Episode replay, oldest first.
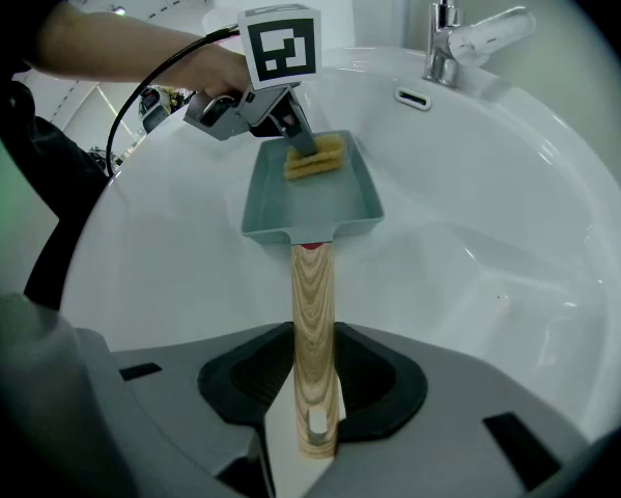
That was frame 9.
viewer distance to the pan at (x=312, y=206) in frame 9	21.0 cm
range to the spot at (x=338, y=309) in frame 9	15.1 cm
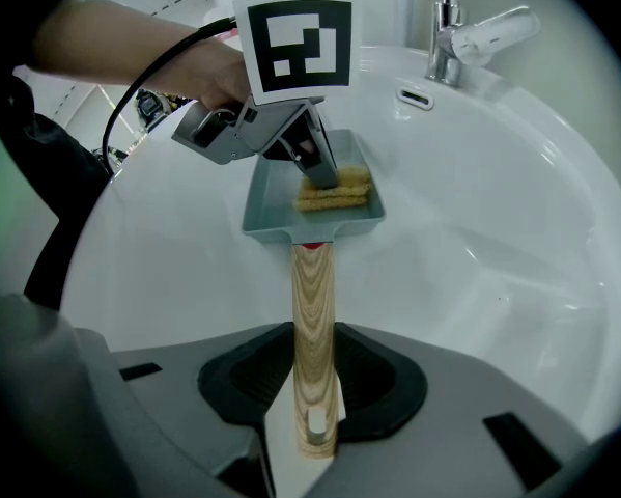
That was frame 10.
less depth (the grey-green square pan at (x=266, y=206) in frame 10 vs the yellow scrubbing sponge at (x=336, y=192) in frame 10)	the yellow scrubbing sponge
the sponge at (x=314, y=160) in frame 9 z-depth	21.8 cm
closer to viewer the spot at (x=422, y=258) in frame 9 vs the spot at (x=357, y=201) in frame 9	the spot at (x=422, y=258) in frame 9
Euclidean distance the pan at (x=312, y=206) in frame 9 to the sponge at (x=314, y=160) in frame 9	7.7 cm
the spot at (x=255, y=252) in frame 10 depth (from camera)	19.2 cm
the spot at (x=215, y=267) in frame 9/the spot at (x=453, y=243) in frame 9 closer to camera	the spot at (x=453, y=243) in frame 9
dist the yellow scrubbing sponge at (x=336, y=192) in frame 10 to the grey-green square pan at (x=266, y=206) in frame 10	10.2 cm
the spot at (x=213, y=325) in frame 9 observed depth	16.2 cm
